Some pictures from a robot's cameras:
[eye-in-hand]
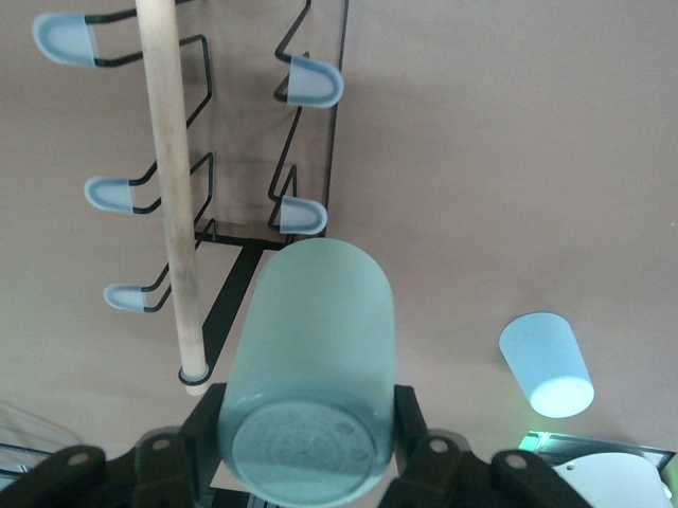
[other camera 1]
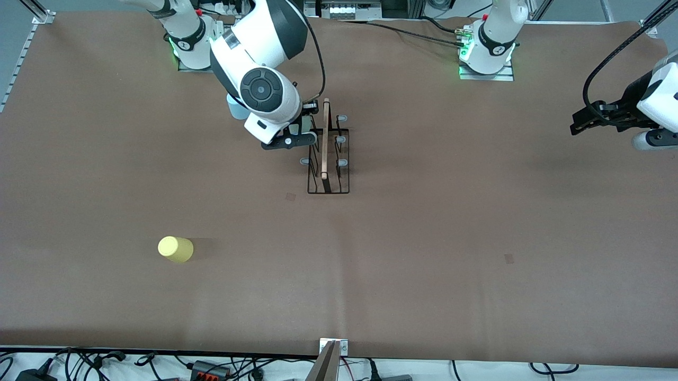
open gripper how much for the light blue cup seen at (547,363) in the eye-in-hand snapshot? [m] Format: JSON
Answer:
{"answer_m": 0.067}
